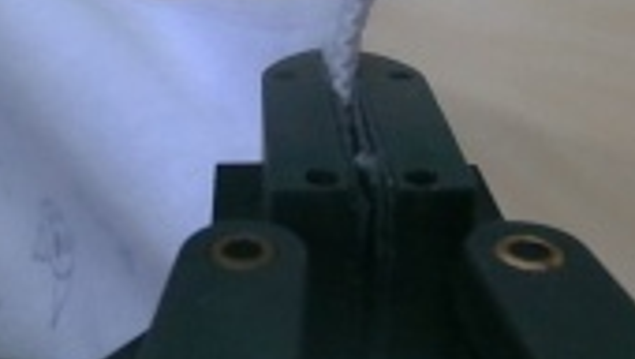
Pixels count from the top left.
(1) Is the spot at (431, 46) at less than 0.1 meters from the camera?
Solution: No.
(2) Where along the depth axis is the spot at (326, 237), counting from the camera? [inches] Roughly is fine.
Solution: The depth is 3 inches.
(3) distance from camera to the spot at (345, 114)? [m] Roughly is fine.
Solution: It's roughly 0.10 meters from the lens.
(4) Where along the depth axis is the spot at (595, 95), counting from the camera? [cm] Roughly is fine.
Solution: Approximately 25 centimeters.
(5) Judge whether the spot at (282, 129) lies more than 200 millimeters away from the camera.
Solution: No.
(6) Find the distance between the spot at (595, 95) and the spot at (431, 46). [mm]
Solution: Straight line: 55 millimeters.
